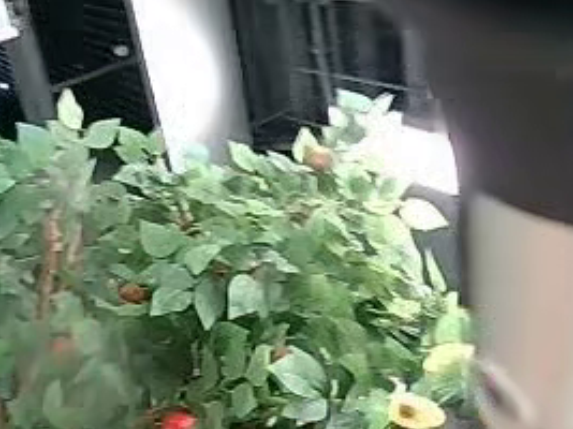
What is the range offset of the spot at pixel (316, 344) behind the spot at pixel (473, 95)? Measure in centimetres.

100.9

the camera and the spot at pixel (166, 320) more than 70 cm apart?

yes

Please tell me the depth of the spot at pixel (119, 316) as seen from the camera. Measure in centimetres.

112.3

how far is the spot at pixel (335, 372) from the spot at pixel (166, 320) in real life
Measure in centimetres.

28.0

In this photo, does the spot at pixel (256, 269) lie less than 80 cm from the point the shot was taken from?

no

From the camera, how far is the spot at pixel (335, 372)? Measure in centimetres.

107.6

